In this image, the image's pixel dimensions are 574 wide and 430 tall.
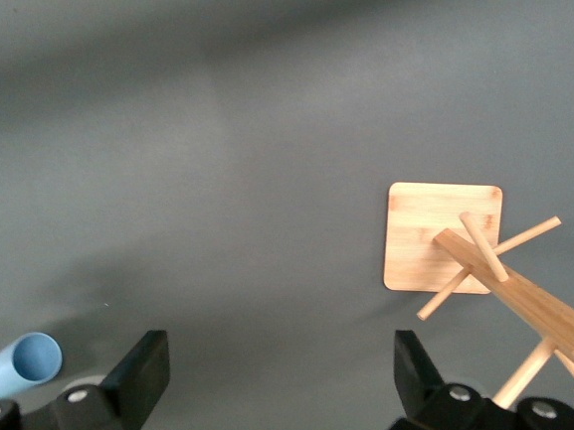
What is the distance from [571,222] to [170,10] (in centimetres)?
66.0

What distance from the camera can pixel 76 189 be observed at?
608mm

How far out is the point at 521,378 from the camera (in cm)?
25.6

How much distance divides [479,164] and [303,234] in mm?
276

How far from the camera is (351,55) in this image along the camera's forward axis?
0.539 metres

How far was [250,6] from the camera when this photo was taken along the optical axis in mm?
543

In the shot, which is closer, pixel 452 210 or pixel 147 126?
pixel 452 210

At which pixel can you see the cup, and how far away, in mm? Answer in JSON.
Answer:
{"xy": [19, 365], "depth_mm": 601}

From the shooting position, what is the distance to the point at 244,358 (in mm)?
622

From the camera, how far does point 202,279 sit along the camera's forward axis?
0.609 m

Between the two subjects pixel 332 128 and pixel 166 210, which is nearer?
pixel 332 128

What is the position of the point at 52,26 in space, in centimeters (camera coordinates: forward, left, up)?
(57.6, 35.0, 28.3)

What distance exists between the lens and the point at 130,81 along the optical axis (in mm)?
576

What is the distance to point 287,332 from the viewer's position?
0.608 metres

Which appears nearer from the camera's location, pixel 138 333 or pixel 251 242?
pixel 251 242

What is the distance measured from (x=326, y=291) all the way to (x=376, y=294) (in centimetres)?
7.6

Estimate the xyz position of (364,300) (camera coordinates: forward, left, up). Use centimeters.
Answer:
(58.9, -11.9, -13.1)

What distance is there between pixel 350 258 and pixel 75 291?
1.467ft
